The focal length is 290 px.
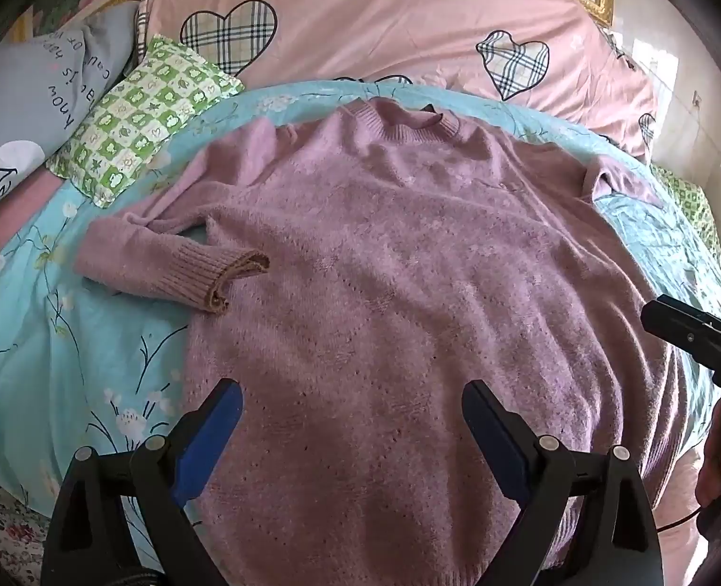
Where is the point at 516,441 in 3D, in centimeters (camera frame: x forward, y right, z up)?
(6.9, 4.7, -4.3)

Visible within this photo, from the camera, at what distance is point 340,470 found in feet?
0.414

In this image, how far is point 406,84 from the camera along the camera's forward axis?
1.521 ft

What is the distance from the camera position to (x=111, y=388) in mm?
140

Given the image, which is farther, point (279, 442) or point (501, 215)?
point (501, 215)

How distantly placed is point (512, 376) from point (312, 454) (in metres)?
0.130

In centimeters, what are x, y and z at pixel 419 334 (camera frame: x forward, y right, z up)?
(18.2, 3.8, -2.6)

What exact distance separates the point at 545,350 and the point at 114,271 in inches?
13.47

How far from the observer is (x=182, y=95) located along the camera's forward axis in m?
0.362

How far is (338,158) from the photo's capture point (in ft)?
1.070

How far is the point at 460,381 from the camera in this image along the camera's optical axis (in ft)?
0.527

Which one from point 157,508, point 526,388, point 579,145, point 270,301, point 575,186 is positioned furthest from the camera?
point 579,145

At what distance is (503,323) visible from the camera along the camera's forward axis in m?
0.191

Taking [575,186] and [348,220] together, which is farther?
[575,186]

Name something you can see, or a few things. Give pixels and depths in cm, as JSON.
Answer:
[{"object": "pink sweater", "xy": [381, 285], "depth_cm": 20.7}, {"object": "green checked pillow", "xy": [144, 119], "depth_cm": 32.4}, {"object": "sleeve", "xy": [168, 267], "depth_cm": 17.5}]

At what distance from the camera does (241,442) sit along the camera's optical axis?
132 mm

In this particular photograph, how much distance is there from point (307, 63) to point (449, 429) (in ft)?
2.015

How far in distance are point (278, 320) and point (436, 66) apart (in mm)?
585
